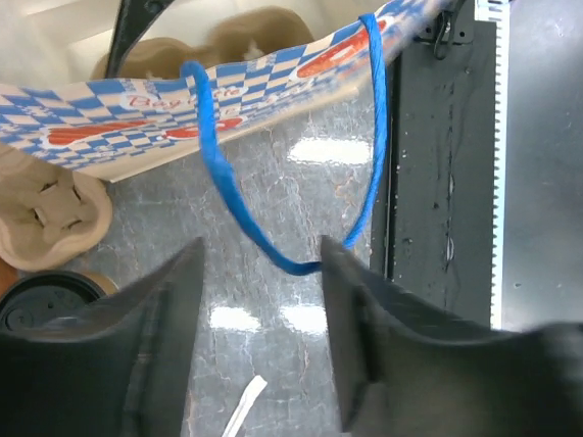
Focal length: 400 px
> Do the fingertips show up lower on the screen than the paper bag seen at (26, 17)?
Yes.
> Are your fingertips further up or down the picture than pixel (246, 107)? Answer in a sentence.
In the picture, the fingertips appear further down.
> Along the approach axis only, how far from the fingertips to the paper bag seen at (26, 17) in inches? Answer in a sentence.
Moving straight along its axis, the tool tip reaches the level of the paper bag seen at (26, 17) after 9.7 inches.
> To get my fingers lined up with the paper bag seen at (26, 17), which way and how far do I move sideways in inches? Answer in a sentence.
Seen from the wrist camera, the paper bag seen at (26, 17) is offset from the fingertips by 7.8 inches left.
